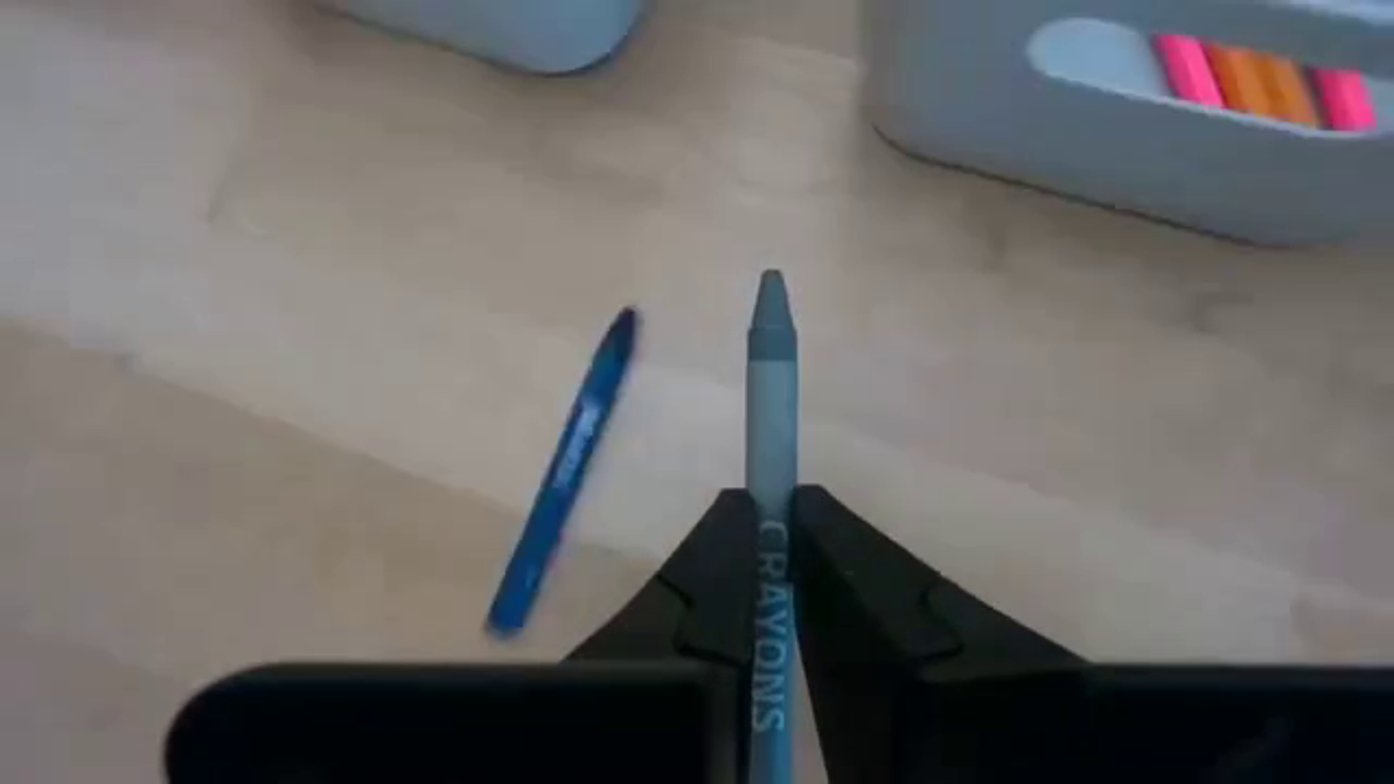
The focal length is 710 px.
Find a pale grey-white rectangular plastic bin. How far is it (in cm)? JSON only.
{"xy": [1013, 83], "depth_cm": 13.2}
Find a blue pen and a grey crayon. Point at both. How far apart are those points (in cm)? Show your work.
Blue pen: at (558, 491), depth ≈ 18.1 cm
Grey crayon: at (772, 340), depth ≈ 10.9 cm
Gap across the image ≈ 5.8 cm
Depth gap = 18.1 − 10.9 = 7.2 cm
Distance = √(gap across the image² + depth gap²) = √(5.8² + 7.2²) = 9.2 cm
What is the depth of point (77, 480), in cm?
20.7
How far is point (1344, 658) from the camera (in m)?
0.154
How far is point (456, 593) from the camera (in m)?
0.186
